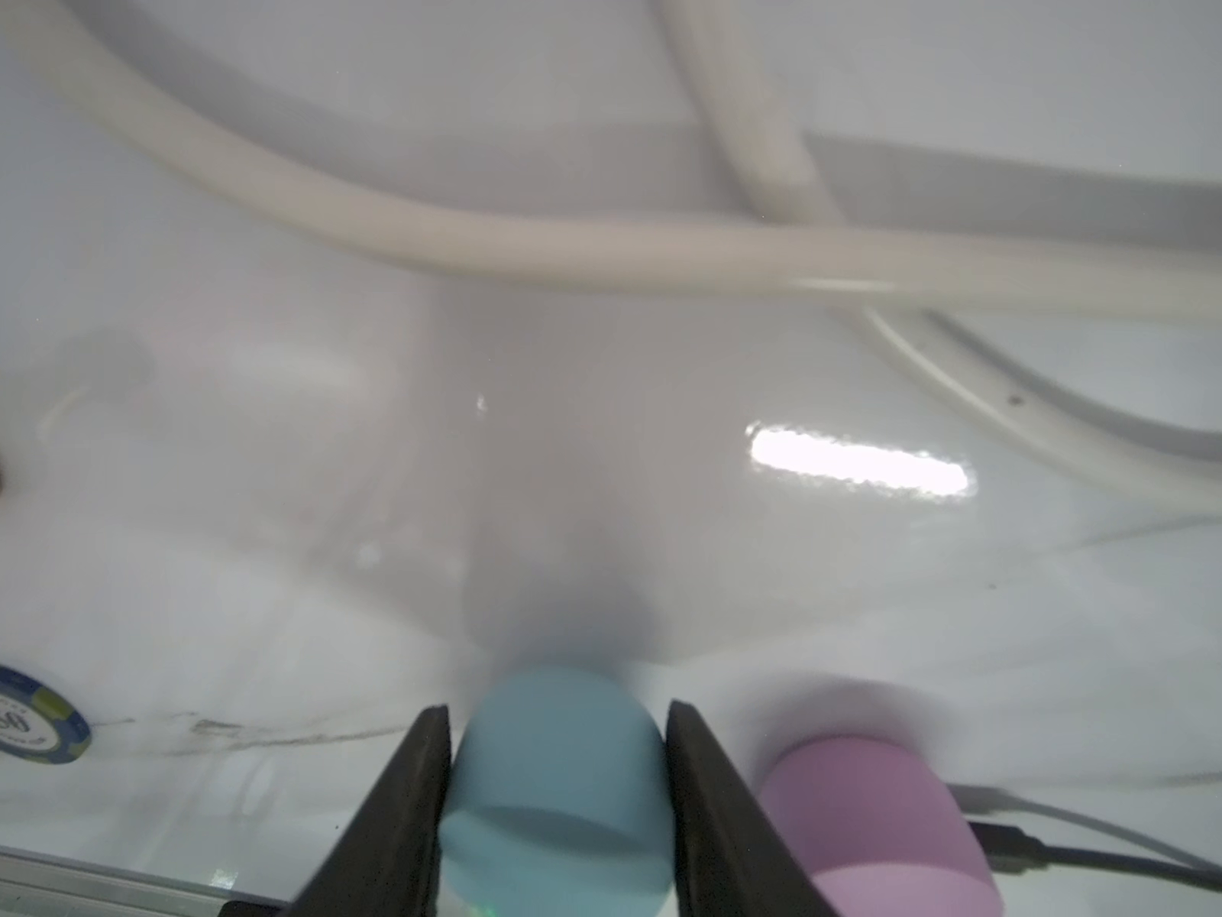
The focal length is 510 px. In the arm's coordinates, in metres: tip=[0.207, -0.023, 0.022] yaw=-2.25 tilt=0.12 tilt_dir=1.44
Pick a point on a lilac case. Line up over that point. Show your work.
Lilac case: at (868, 824)
Where the gripper would land: (569, 665)
Offset right in the image ≈ 0.056 m
Offset up in the image ≈ -0.010 m
Image right, in the arm's axes = (cos(yaw), sin(yaw)) = (cos(-2.25), sin(-2.25)) = (-0.628, -0.778)
Image up, in the arm's axes = (-sin(yaw), cos(yaw)) = (0.778, -0.628)
Move = offset right × image right + offset up × image up = 0.056 × (-0.628, -0.778) + (-0.010) × (0.778, -0.628) = (-0.043, -0.037) m
New position = tip + move = (0.207, -0.023) + (-0.043, -0.037) = (0.164, -0.060) m
Distance to move = √((-0.043)² + (-0.037)²) = 0.057 m
Lined up already (within 0.02 m)? 0.057 ≥ 0.02, so no
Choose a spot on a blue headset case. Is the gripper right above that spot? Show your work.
Blue headset case: at (554, 795)
Where the gripper would land: (569, 665)
Offset right in the image ≈ 0.001 m
Offset up in the image ≈ 0.013 m (measured parallel to the ground, though from here the point appears below the landing spot)
Image right, in the arm's axes = (cos(yaw), sin(yaw)) = (cos(-2.25), sin(-2.25)) = (-0.628, -0.778)
Image up, in the arm's axes = (-sin(yaw), cos(yaw)) = (0.778, -0.628)
Move = offset right × image right + offset up × image up = 0.001 × (-0.628, -0.778) + 0.013 × (0.778, -0.628) = (0.009, -0.009) m
New position = tip + move = (0.207, -0.023) + (0.009, -0.009) = (0.216, -0.032) m
Distance to move = √(0.009² + (-0.009)²) = 0.013 m
Lined up (within 0.02 m)? 0.013 < 0.02, so yes
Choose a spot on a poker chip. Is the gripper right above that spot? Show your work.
Poker chip: at (11, 710)
Where the gripper would land: (569, 665)
Offset right in the image ≈ -0.155 m
Offset up in the image ≈ -0.038 m
Image right, in the arm's axes = (cos(yaw), sin(yaw)) = (cos(-2.25), sin(-2.25)) = (-0.628, -0.778)
Image up, in the arm's axes = (-sin(yaw), cos(yaw)) = (0.778, -0.628)
Move = offset right × image right + offset up × image up = -0.155 × (-0.628, -0.778) + (-0.038) × (0.778, -0.628) = (0.068, 0.144) m
New position = tip + move = (0.207, -0.023) + (0.068, 0.144) = (0.275, 0.121) m
Distance to move = √(0.068² + 0.144²) = 0.159 m
Lined up (within 0.02 m)? 0.159 ≥ 0.02, so no
